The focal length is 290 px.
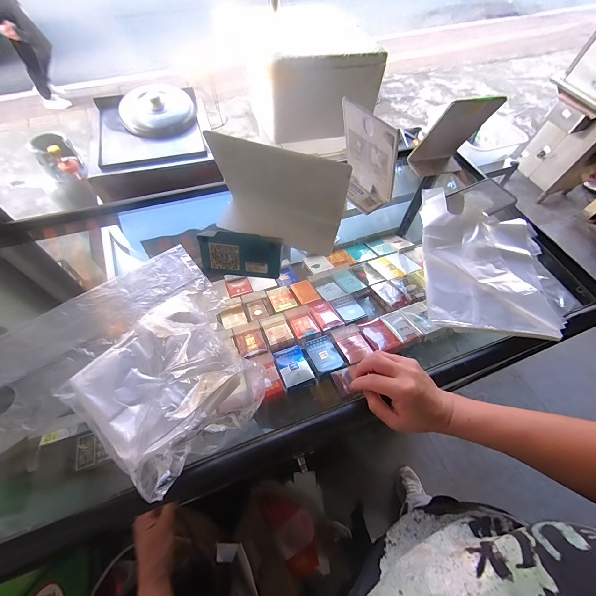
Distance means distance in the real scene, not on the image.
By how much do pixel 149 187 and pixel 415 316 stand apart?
0.93 meters

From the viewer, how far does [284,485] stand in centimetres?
114.0

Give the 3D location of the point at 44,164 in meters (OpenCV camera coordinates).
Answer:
(-1.318, -0.692, 1.531)

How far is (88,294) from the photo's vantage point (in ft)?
1.44

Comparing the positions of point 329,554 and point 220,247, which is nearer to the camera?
point 220,247

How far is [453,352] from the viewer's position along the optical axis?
0.59 meters

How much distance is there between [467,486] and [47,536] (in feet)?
4.60

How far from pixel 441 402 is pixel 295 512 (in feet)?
3.35

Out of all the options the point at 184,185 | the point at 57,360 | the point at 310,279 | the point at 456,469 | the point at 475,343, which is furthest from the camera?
the point at 456,469

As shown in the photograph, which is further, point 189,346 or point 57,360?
point 57,360

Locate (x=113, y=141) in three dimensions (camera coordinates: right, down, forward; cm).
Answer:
(-54.8, -46.4, 87.6)

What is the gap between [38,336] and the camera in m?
0.40

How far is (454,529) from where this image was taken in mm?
303

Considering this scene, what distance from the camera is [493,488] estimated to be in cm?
118.1

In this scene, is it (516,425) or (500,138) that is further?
(500,138)

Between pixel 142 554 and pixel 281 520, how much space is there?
804 millimetres

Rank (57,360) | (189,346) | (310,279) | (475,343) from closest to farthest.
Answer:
(189,346) < (57,360) < (475,343) < (310,279)

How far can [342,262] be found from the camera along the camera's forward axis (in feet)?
2.74

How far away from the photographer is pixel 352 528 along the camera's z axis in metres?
1.11

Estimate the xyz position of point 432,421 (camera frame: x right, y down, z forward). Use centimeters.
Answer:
(15.8, 14.5, 34.4)

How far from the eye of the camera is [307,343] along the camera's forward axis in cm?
60.9

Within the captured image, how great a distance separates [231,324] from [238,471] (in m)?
0.44

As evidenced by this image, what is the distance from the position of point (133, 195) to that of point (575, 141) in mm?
2777
